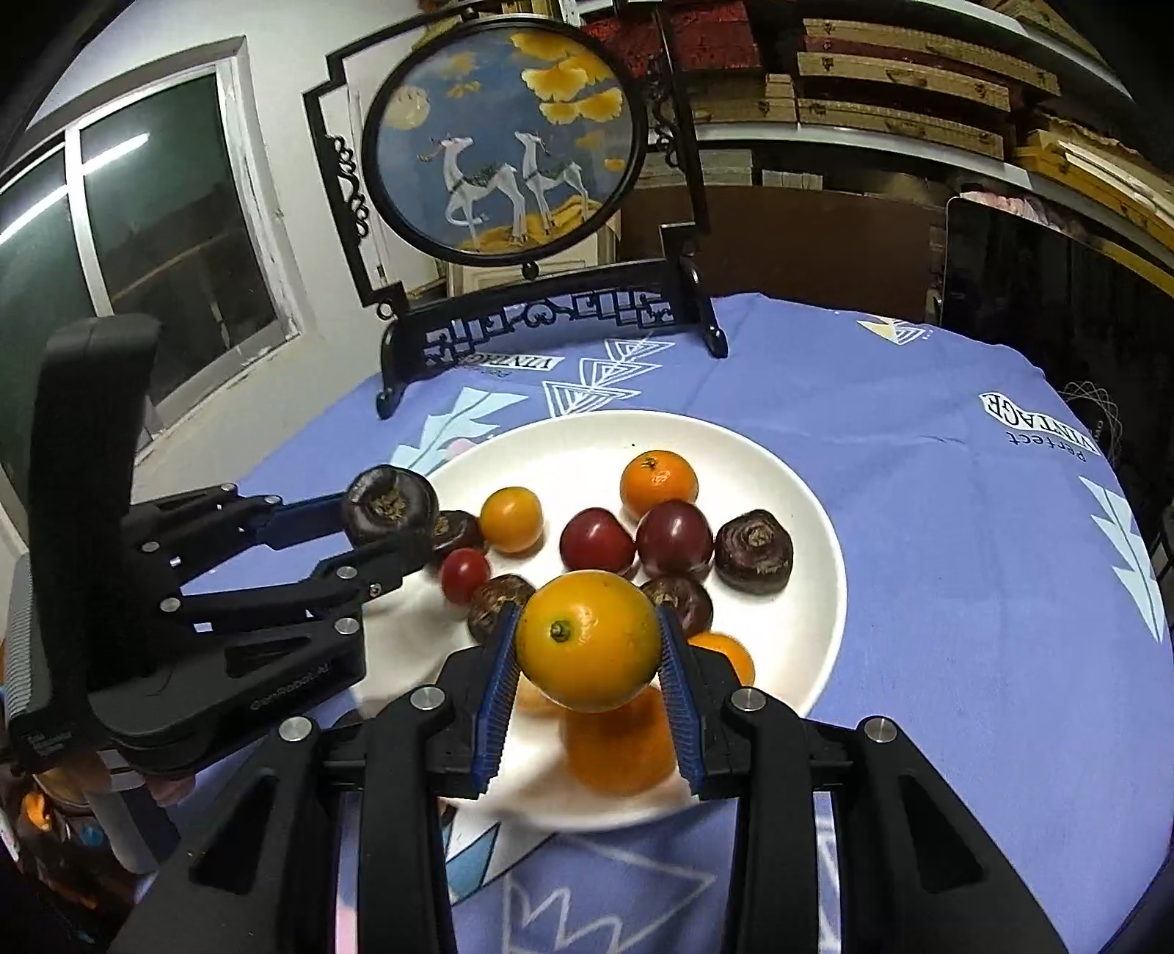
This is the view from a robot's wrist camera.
[request] will need to grip the orange fruit near <588, 634>, how wide is it
[m] Number only.
[reply] 0.033
[request] Distance between the white plate near <572, 459> and the orange fruit near <588, 634> please
[m] Number only.
[reply] 0.222
[request] Of the white plate and the orange fruit near <588, 634>, which one is farther from the camera?
[reply] white plate
